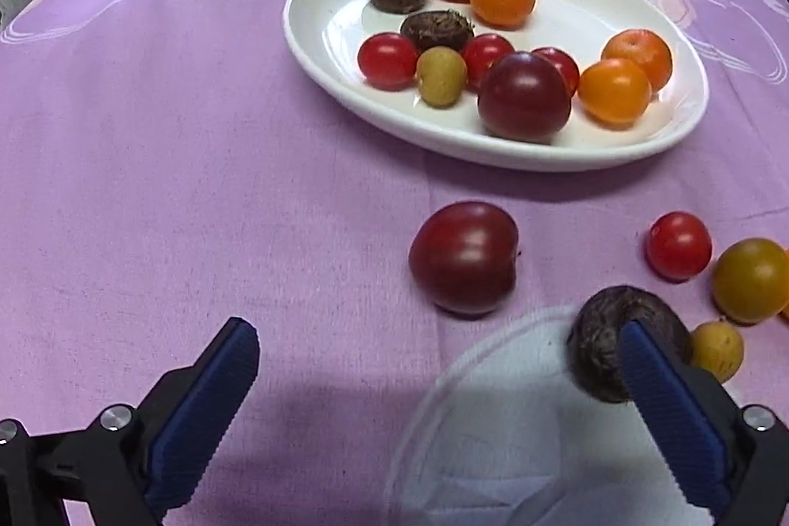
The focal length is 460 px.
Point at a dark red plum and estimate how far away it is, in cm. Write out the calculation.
Location: (464, 257)
Endpoints: (457, 315), (468, 201)
Size in the image = √((468 − 457)² + (315 − 201)²) = 115 px
Actual size ≈ 3.9 cm
Distance = focal length × actual size ÷ size in the image = 460 × 3.9 ÷ 115 = 15.6 cm
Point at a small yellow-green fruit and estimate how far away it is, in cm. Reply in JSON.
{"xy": [719, 350], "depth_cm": 14.0}
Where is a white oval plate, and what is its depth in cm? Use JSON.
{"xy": [326, 38], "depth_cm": 25.4}
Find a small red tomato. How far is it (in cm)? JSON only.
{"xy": [679, 245], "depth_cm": 17.3}
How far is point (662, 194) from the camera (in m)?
0.216
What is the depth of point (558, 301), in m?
0.173
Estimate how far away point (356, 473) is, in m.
0.127
